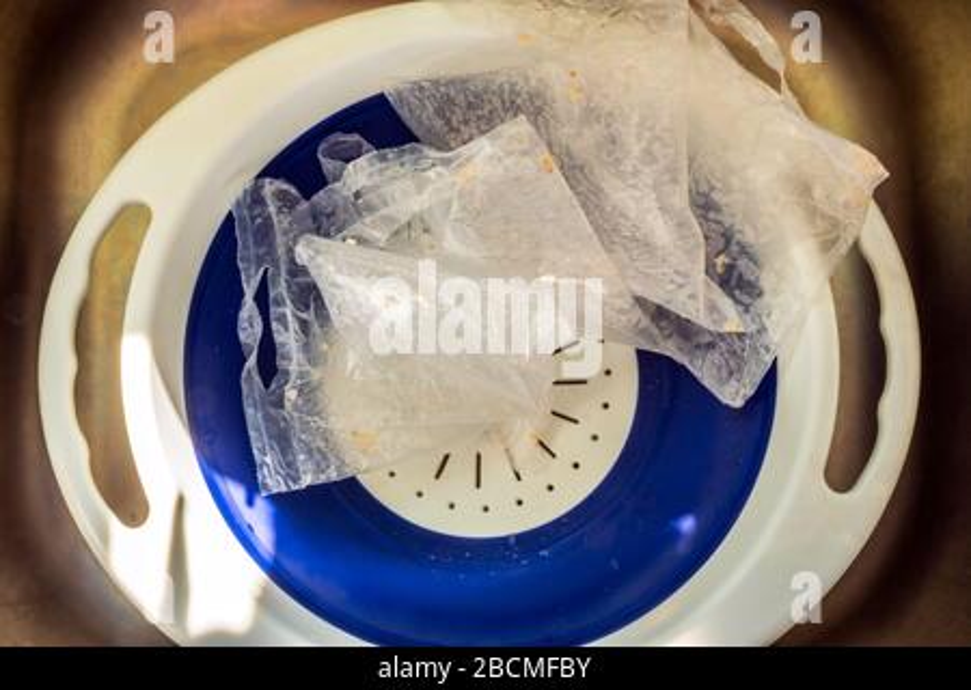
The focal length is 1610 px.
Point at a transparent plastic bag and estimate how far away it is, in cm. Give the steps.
Position in the image: (393, 244)
Edge pixels: (251, 434), (557, 171)
Apparent size = sqrt((557 - 251)^2 + (434 - 171)^2) = 403 px
True size: about 16.5 cm
Depth = focal length * true size / apparent size = 1610 * 16.5 / 403 = 65.9 cm
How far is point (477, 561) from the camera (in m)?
0.683
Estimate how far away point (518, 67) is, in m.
0.666
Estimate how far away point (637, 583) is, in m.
0.671
